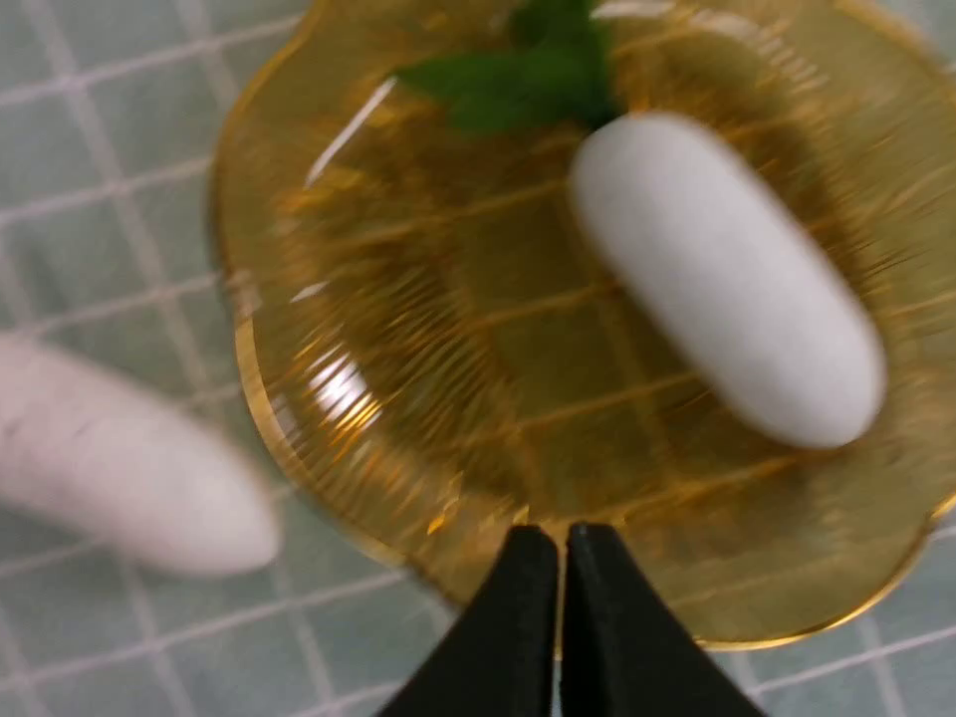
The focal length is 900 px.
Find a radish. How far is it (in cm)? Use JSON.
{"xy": [34, 429], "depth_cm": 26.5}
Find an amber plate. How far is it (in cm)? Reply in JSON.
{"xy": [476, 396], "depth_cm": 31.4}
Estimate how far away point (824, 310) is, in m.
0.272
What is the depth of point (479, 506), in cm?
31.2
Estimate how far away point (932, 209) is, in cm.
30.6
